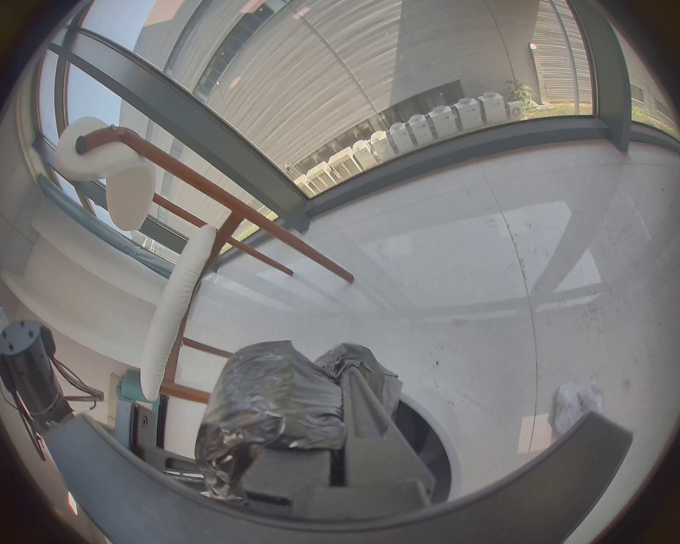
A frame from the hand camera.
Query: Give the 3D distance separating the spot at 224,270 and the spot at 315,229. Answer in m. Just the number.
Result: 1.198
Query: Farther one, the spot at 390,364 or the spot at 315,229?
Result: spot at 315,229
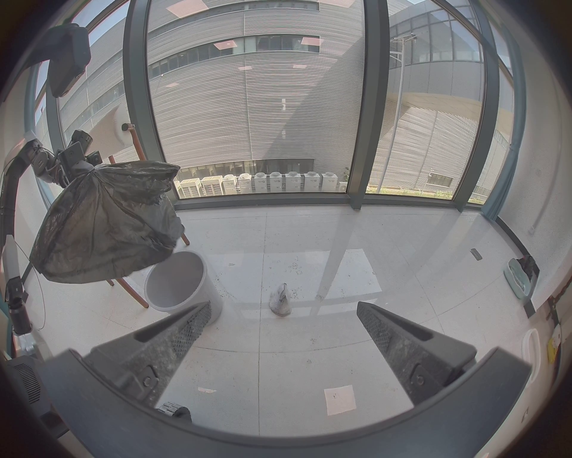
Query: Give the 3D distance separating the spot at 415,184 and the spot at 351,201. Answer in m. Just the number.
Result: 0.746
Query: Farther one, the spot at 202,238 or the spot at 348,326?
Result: spot at 202,238
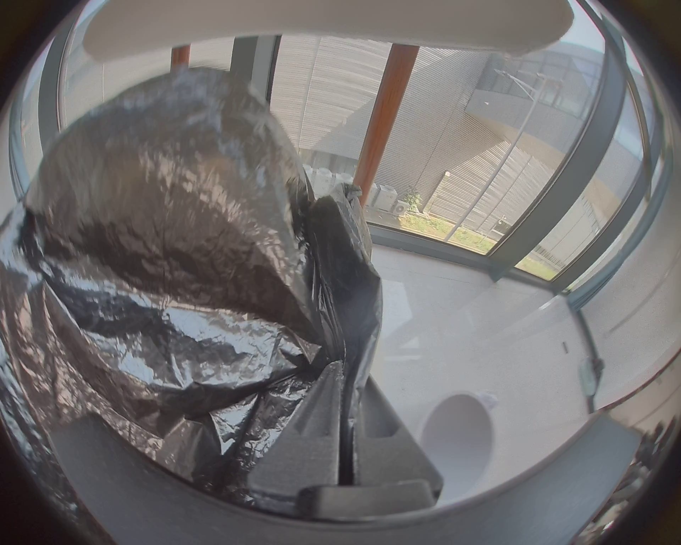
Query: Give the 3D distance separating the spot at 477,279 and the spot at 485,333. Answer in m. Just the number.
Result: 0.372
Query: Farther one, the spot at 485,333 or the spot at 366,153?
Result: spot at 485,333
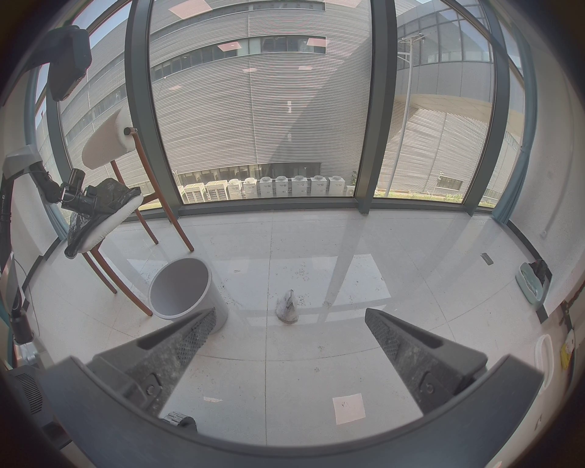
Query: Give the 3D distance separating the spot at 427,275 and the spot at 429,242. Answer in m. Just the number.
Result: 0.327
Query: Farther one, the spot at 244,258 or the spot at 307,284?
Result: spot at 244,258
